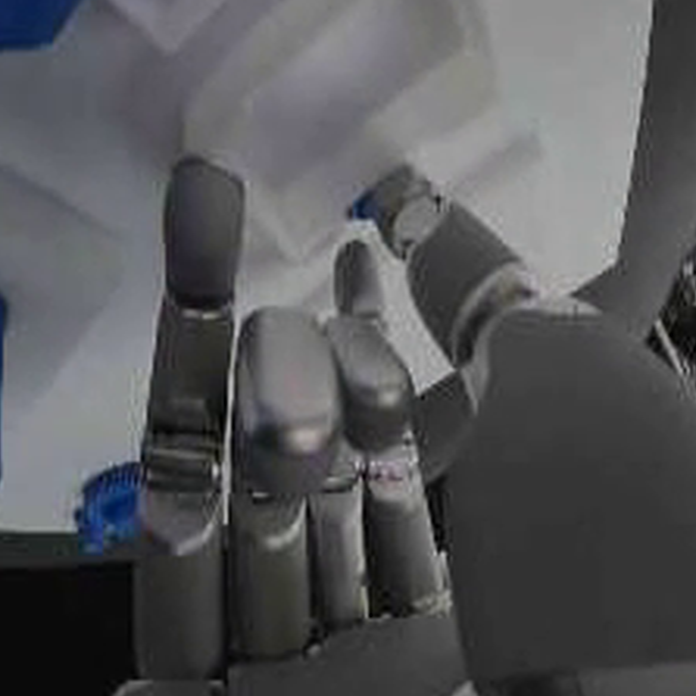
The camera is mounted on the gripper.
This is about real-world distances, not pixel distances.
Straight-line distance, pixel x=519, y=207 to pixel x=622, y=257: 6.7 in.
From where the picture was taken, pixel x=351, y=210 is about 4.5 in away.
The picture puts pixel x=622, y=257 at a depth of 10.3 in.
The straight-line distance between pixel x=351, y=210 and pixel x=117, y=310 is 3.4 in.
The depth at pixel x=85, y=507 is 8.7 in.
